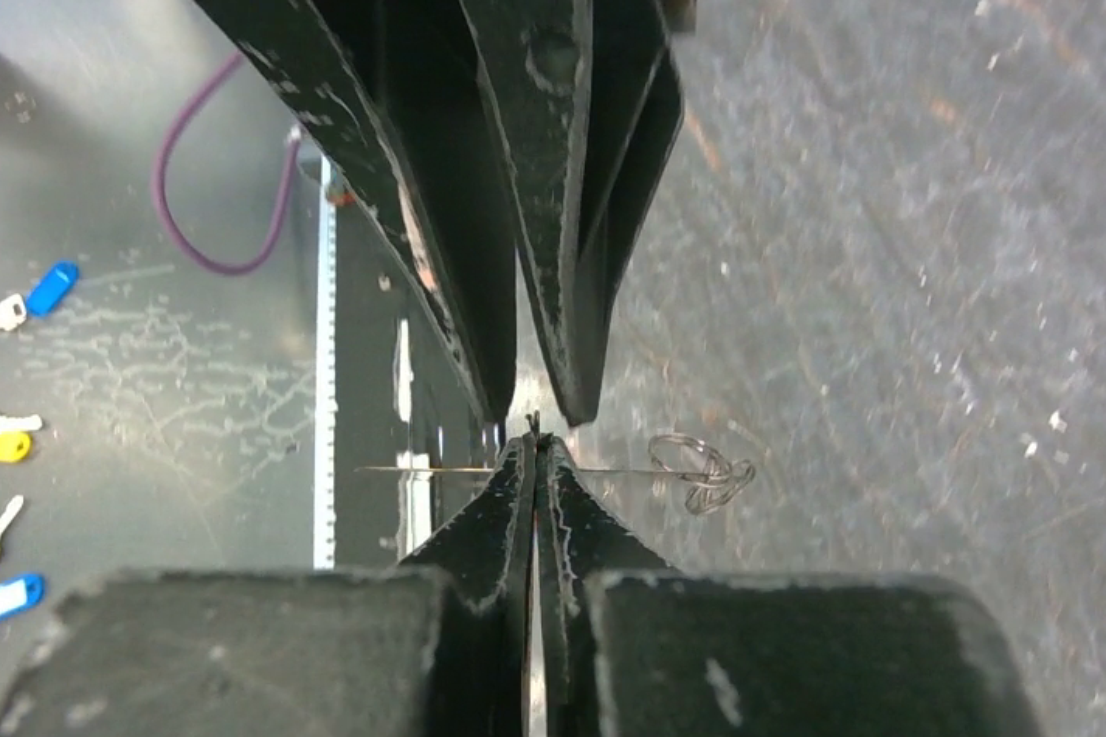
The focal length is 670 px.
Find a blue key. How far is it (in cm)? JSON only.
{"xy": [56, 283], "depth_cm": 50.8}
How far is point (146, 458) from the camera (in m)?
0.469
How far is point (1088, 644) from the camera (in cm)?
38.4
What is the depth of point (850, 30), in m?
0.504
